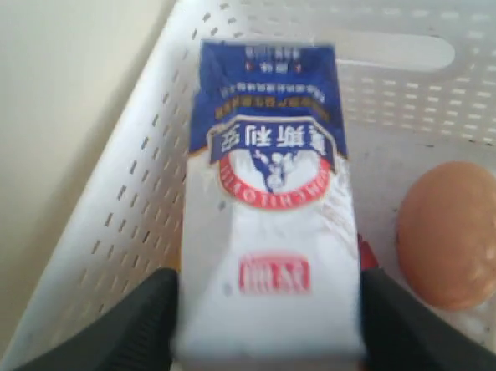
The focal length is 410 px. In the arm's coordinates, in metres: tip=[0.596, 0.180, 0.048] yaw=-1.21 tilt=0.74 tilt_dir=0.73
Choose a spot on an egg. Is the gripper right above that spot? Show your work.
Egg: pixel (456, 234)
Spot straight below the gripper: (271, 300)
Error right in the image ~ 0.056 m
Error up in the image ~ 0.025 m
Image right, in the arm's axes = (cos(yaw), sin(yaw)) = (cos(-1.21), sin(-1.21)) = (0.353, -0.936)
Image up, in the arm's axes = (-sin(yaw), cos(yaw)) = (0.936, 0.353)
Move = error right * image right + error up * image up = 0.056 * (0.353, -0.936) + 0.025 * (0.936, 0.353) = (0.043, -0.044) m
Goal = tip + move = (0.596, 0.180) + (0.043, -0.044) = (0.639, 0.136) m
Length of the move = sqrt(0.043**2 + (-0.044)**2) = 0.062 m
Lined up (within 0.02 m)? 0.062 >= 0.02, so no
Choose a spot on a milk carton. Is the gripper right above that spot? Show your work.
Milk carton: pixel (268, 192)
Spot straight below the gripper: (271, 300)
Error right in the image ~ 0.005 m
Error up in the image ~ 0.026 m
Image right, in the arm's axes = (cos(yaw), sin(yaw)) = (cos(-1.21), sin(-1.21)) = (0.353, -0.936)
Image up, in the arm's axes = (-sin(yaw), cos(yaw)) = (0.936, 0.353)
Move = error right * image right + error up * image up = 0.005 * (0.353, -0.936) + 0.026 * (0.936, 0.353) = (0.026, 0.004) m
Goal = tip + move = (0.596, 0.180) + (0.026, 0.004) = (0.622, 0.184) m
Length of the move = sqrt(0.026**2 + 0.004**2) = 0.026 m
Lined up (within 0.02 m)? 0.026 >= 0.02, so no
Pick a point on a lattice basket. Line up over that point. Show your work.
Lattice basket: pixel (125, 217)
Spot straight below the gripper: (271, 300)
Error right in the image ~ -0.056 m
Error up in the image ~ 0.029 m
Image right, in the arm's axes = (cos(yaw), sin(yaw)) = (cos(-1.21), sin(-1.21)) = (0.353, -0.936)
Image up, in the arm's axes = (-sin(yaw), cos(yaw)) = (0.936, 0.353)
Move = error right * image right + error up * image up = -0.056 * (0.353, -0.936) + 0.029 * (0.936, 0.353) = (0.007, 0.063) m
Goal = tip + move = (0.596, 0.180) + (0.007, 0.063) = (0.603, 0.243) m
Length of the move = sqrt(0.007**2 + 0.063**2) = 0.063 m
Lined up before the move (within 0.02 m)? 0.063 >= 0.02, so no
